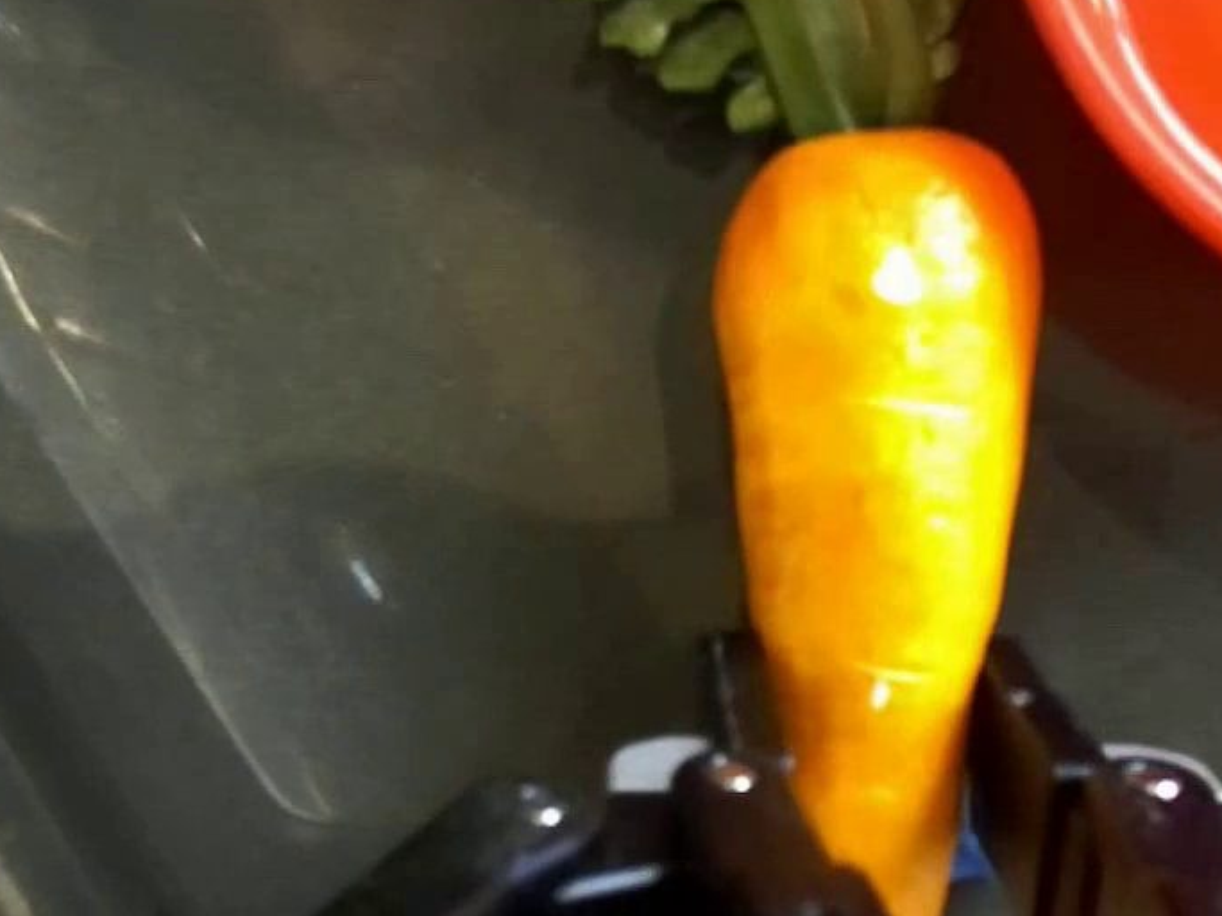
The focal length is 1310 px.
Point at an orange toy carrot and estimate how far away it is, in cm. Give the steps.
Location: (886, 376)
Edge pixels: (740, 532), (1007, 558)
Size in pixels = √((1007 − 740)² + (558 − 532)²) = 268 px
Physical size ≈ 3.2 cm
Distance = focal length × physical size / size in pixels = 1310 × 3.2 / 268 = 15.6 cm
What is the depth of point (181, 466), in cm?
21.2
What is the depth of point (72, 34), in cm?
21.0
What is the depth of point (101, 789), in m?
0.207
